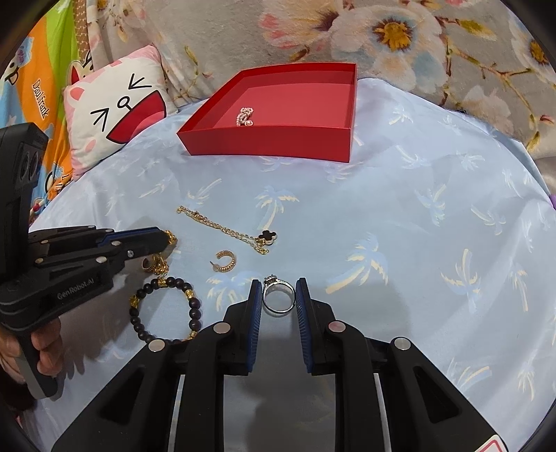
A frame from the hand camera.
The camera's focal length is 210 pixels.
Operator: Depth-wise, which is further back, the point at (302, 417) or the point at (180, 263)? Tell me briefly.
Robot: Probably the point at (180, 263).
Operator: Find a cat-face pillow. Give the pixel, then the depth in mm.
Robot: (115, 115), 382 mm
Operator: Locate a red box and estimate the distance from the camera (mm).
Robot: (278, 143), 237 mm
Operator: At which pixel can you see a black clover charm, and how far away, in mm?
Robot: (267, 237), 172 mm
Operator: depth of the light blue cloth at pixel (417, 226)
Tell me briefly.
Robot: I'd estimate 157 mm.
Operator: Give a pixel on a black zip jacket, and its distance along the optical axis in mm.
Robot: I can't spot any black zip jacket.
